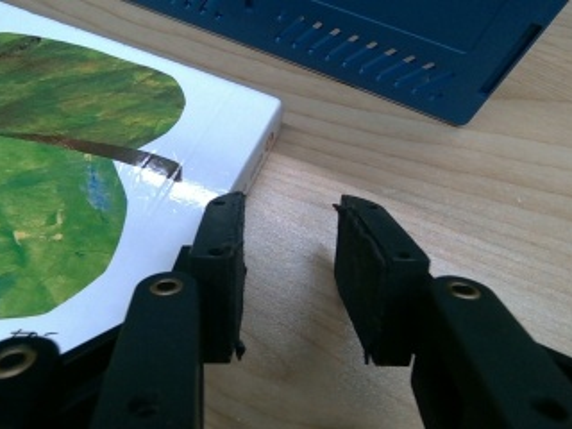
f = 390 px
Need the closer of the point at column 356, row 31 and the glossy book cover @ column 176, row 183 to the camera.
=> The glossy book cover @ column 176, row 183.
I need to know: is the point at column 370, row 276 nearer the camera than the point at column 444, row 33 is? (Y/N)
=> Y.
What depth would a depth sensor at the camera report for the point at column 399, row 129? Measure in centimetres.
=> ~13.9 cm.
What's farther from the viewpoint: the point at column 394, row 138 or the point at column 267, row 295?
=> The point at column 394, row 138.
